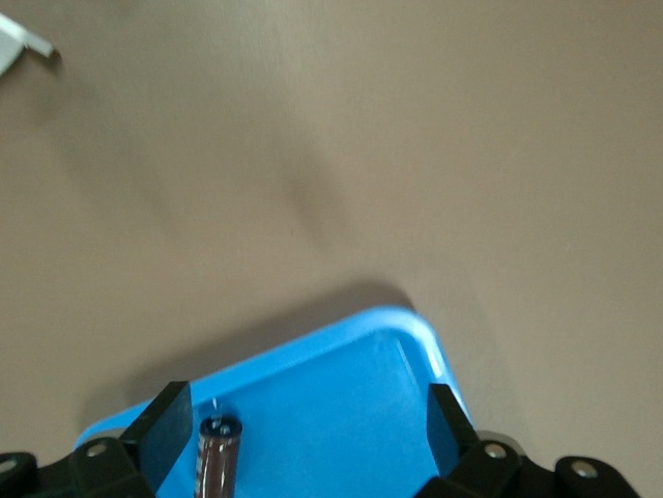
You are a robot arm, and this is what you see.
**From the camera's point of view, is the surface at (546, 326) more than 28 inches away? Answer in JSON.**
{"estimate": false}

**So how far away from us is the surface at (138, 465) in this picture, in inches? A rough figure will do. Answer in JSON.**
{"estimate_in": 4}

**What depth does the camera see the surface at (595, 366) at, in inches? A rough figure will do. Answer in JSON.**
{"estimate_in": 12}

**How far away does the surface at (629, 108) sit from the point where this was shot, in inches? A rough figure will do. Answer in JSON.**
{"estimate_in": 11}

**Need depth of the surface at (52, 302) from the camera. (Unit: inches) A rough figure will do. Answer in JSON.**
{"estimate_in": 11}

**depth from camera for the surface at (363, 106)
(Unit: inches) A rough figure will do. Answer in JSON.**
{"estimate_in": 10}

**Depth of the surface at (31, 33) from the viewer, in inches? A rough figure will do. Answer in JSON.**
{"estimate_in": 10}

